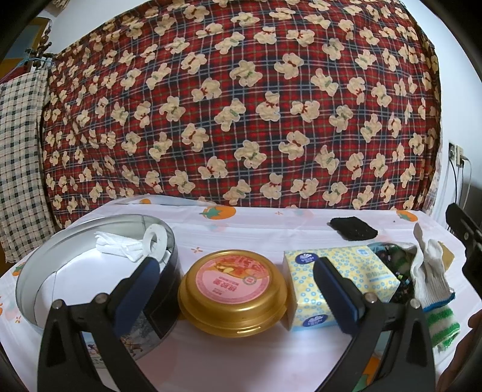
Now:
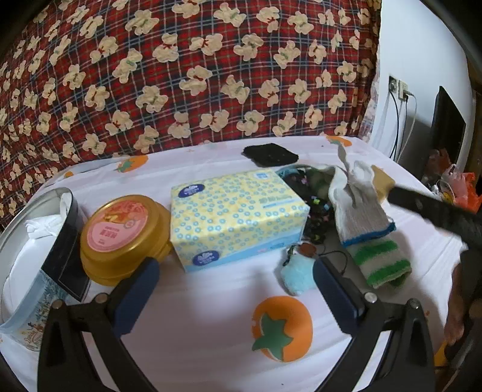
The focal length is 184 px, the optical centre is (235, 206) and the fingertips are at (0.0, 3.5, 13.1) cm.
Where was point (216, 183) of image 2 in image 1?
[328, 255]
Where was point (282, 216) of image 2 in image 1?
[382, 288]
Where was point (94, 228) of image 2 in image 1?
[204, 275]
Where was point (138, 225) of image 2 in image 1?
[260, 283]
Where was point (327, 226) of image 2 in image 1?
[405, 298]
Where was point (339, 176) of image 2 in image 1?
[419, 255]
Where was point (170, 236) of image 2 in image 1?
[297, 299]
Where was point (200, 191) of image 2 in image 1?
[316, 260]
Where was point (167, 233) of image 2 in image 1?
[284, 295]
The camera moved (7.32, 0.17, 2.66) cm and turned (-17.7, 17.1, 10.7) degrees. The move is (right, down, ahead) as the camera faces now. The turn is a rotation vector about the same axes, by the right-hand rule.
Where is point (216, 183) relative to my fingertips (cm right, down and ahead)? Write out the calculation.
Match in image 1: (328, 255)
Lens distortion: too large to triangulate
Depth ≈ 20.4 cm
Right of the camera = (x - centre x) · depth / focal length = (216 - 235) · 20.4 / 184 = -2.1 cm
Down from the camera = (y - centre y) · depth / focal length = (183 - 206) · 20.4 / 184 = -2.5 cm
Offset = (right, down, depth) - fingertips = (-2.1, -2.5, 20.4) - (0.0, 3.5, 13.1) = (-2.1, -6.0, 7.3) cm
Between the fingers? no
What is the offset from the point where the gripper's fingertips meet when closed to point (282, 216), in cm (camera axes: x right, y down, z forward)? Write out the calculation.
Match in image 1: (382, 288)
Lens distortion: too large to triangulate
Depth ≈ 16.4 cm
Right of the camera = (x - centre x) · depth / focal length = (282 - 235) · 16.4 / 184 = 4.2 cm
Down from the camera = (y - centre y) · depth / focal length = (216 - 206) · 16.4 / 184 = 0.9 cm
Offset = (right, down, depth) - fingertips = (4.2, 0.9, 16.4) - (0.0, 3.5, 13.1) = (4.2, -2.6, 3.3) cm
Between the fingers? no
